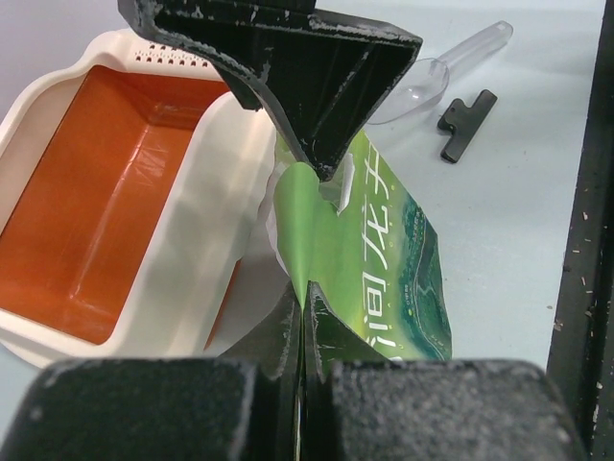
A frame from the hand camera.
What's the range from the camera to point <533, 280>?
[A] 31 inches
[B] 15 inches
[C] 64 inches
[B]
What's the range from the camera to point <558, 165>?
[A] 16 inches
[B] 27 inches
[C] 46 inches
[A]
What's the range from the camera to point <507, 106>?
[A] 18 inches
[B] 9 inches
[A]
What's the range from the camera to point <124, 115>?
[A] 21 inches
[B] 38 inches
[A]
